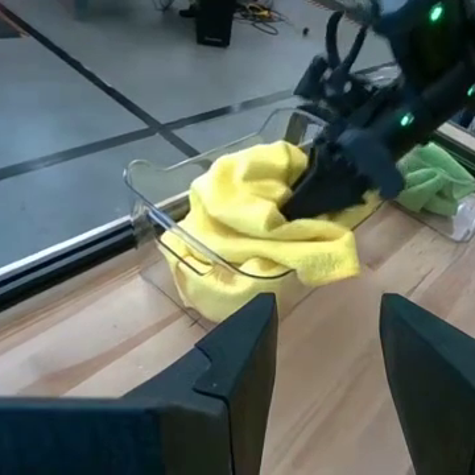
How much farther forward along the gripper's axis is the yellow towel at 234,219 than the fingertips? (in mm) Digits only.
225
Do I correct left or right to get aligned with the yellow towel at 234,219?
left
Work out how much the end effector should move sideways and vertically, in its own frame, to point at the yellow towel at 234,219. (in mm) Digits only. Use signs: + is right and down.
[-58, 43]
